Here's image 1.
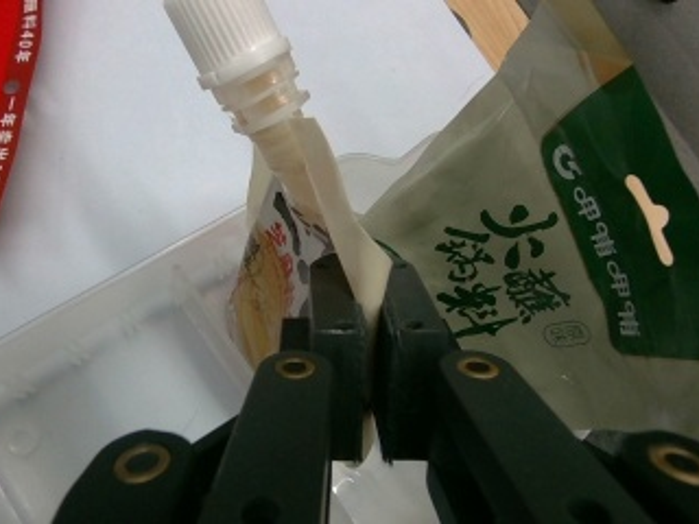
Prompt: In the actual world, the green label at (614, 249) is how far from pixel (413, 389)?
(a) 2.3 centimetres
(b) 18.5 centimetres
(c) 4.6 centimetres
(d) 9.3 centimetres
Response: d

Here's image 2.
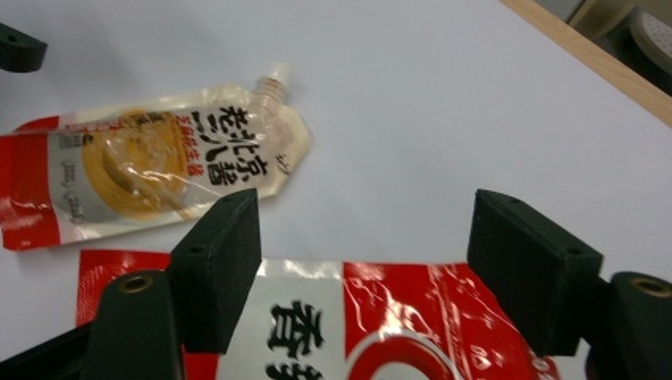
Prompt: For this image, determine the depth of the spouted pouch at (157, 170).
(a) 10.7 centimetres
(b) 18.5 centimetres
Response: b

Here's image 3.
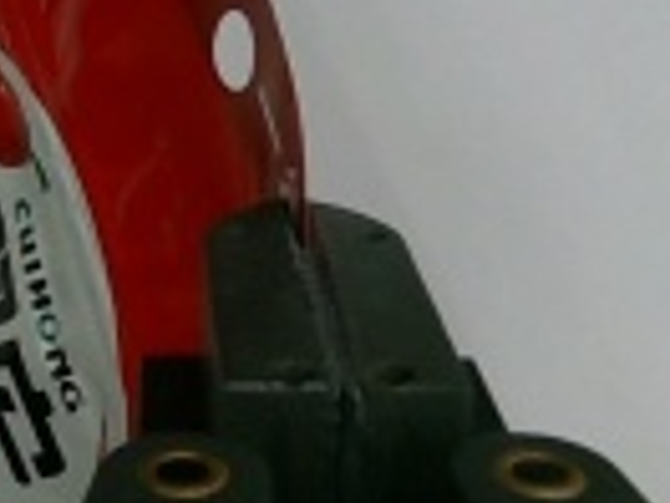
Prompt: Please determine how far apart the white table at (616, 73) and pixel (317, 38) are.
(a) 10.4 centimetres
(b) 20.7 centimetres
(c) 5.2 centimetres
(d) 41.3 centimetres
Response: a

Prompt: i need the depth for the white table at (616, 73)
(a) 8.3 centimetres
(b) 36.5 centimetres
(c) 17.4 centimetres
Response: b

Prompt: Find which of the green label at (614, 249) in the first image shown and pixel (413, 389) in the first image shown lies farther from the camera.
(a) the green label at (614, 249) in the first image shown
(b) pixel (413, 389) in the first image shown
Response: a

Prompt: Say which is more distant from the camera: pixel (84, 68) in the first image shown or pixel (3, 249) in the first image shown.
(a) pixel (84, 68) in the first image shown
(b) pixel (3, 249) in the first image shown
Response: a

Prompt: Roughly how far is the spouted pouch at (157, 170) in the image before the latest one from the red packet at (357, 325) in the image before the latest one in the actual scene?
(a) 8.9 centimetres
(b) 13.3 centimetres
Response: b

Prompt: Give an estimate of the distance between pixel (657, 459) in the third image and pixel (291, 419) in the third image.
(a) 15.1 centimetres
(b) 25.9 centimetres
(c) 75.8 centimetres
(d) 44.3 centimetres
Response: b

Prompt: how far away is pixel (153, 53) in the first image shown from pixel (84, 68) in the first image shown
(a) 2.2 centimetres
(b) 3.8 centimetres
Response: b

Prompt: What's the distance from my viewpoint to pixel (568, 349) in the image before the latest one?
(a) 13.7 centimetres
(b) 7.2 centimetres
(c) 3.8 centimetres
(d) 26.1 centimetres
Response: b

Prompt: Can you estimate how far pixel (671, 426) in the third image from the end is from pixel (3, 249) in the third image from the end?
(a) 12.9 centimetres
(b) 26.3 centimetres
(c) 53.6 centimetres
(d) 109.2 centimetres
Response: b

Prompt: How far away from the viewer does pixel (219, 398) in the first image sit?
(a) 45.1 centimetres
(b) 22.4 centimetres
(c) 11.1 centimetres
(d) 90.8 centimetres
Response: b

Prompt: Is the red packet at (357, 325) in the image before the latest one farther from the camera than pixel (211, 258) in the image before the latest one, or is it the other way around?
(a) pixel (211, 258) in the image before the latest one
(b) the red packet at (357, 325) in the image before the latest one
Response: b

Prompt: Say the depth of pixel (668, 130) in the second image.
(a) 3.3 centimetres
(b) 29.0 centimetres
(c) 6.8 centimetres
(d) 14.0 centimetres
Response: b

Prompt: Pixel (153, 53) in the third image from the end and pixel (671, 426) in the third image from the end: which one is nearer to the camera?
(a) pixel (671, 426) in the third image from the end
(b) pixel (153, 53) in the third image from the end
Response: a

